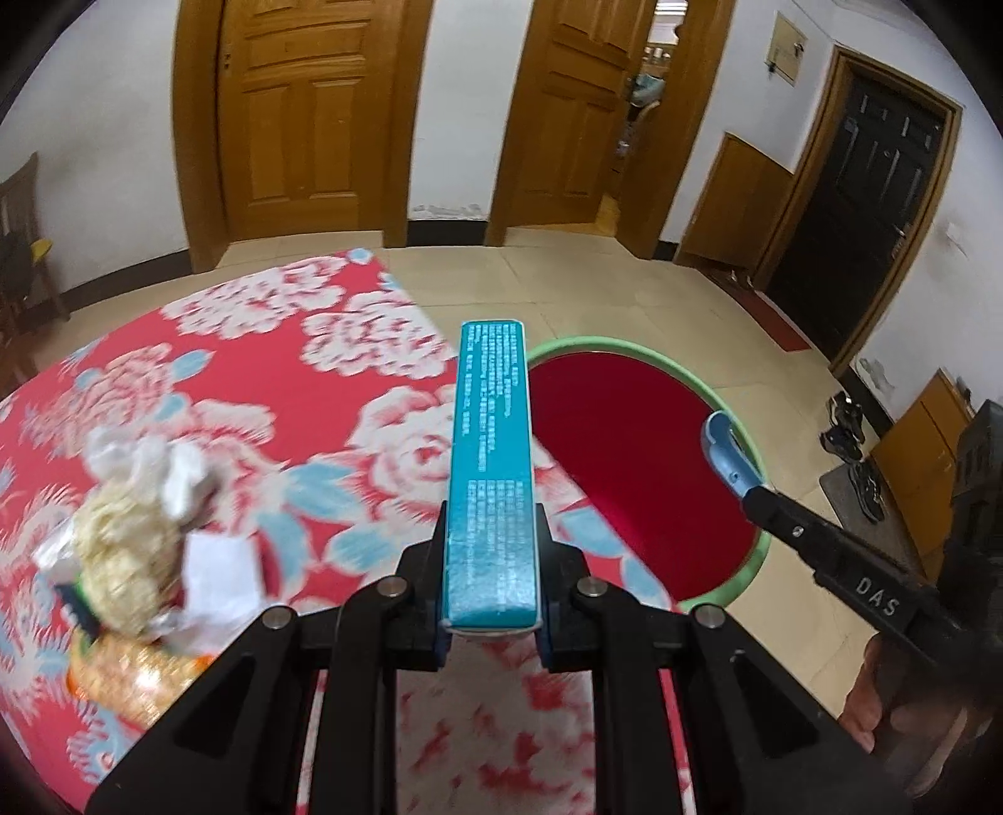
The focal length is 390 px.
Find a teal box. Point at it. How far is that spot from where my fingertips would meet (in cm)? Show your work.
Where the fingertips would meet: at (496, 515), depth ≈ 13.1 cm
Teal box: at (493, 464), depth ≈ 9.2 cm
Forward = object depth − fingertip depth = 9.2 − 13.1 = -3.9 cm
Right of the fingertips ≈ -0.1 cm
Down from the fingertips ≈ -2.3 cm
Distance = √(forward² + right² + down²) = √((-3.9)² + (-0.1)² + (-2.3)²) = 4.5 cm
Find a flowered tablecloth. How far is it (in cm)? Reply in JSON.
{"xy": [264, 389], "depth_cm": 21.2}
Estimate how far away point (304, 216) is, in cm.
145.3
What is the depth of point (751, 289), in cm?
205.9
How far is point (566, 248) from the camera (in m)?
1.778
